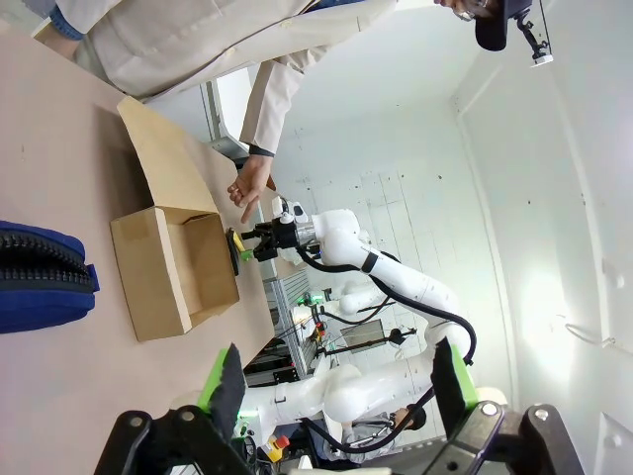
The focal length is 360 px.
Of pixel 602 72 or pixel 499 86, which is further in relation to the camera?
pixel 499 86

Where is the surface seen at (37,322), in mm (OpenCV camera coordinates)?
(-268, 76, 265)

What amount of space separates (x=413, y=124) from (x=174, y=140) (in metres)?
3.12

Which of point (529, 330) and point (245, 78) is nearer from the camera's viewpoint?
point (245, 78)

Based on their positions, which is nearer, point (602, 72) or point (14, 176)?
point (14, 176)

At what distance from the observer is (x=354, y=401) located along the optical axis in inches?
33.87

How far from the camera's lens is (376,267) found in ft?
3.04

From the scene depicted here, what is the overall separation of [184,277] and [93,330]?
0.28 metres

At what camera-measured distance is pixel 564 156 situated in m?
1.81

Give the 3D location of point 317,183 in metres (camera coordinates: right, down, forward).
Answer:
(0.016, -0.574, 3.426)

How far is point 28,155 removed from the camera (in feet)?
1.04

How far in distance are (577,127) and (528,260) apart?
135.9 centimetres

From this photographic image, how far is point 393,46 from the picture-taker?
85.83 inches

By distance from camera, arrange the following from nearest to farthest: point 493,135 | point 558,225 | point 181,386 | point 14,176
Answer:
point 14,176, point 181,386, point 558,225, point 493,135

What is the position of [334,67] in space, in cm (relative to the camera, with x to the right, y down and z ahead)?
(13.3, -126.2, 237.3)

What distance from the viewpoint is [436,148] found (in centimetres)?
333.2

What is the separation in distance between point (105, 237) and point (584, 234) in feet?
7.81

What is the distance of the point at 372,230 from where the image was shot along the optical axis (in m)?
3.41

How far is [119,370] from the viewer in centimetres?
41.0

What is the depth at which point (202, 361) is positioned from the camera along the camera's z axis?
642mm

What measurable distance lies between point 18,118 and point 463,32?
2.60 m

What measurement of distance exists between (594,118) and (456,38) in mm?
1187

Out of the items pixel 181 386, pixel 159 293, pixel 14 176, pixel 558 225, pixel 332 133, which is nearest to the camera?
pixel 14 176
